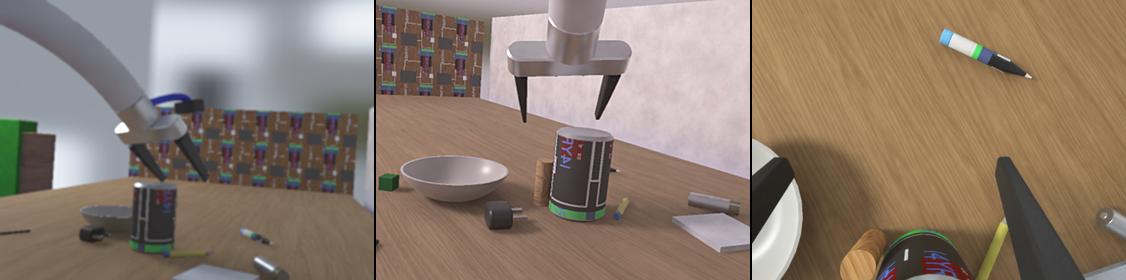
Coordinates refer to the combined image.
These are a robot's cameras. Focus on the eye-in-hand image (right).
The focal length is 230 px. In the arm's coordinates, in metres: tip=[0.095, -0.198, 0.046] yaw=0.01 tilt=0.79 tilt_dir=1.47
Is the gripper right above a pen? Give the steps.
Pen: pixel (992, 250)
Spot straight below the gripper: (902, 171)
Gap right in the image ≈ 0.086 m
Gap up in the image ≈ -0.074 m
Image right, in the arm's axes = (cos(yaw), sin(yaw)) = (cos(0.01), sin(0.01)) = (1.000, 0.010)
Image up, in the arm's axes = (-sin(yaw), cos(yaw)) = (-0.010, 1.000)
Move = gap right × image right + gap up × image up = 0.086 × (1.000, 0.010) + (-0.074) × (-0.010, 1.000) = (0.087, -0.073) m
Target = tip + move = (0.095, -0.198) + (0.087, -0.073) = (0.182, -0.271) m
Distance to move = √(0.087² + (-0.073)²) = 0.114 m
Lined up (within 0.02 m)? 0.114 ≥ 0.02, so no
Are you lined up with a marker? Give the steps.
Marker: pixel (980, 53)
Spot straight below the gripper: (902, 171)
Gap right in the image ≈ 0.078 m
Gap up in the image ≈ 0.121 m
Image right, in the arm's axes = (cos(yaw), sin(yaw)) = (cos(0.01), sin(0.01)) = (1.000, 0.010)
Image up, in the arm's axes = (-sin(yaw), cos(yaw)) = (-0.010, 1.000)
Move = gap right × image right + gap up × image up = 0.078 × (1.000, 0.010) + 0.121 × (-0.010, 1.000) = (0.077, 0.122) m
Target = tip + move = (0.095, -0.198) + (0.077, 0.122) = (0.172, -0.076) m
Distance to move = √(0.077² + 0.122²) = 0.144 m
Lined up (within 0.02 m)? 0.144 ≥ 0.02, so no
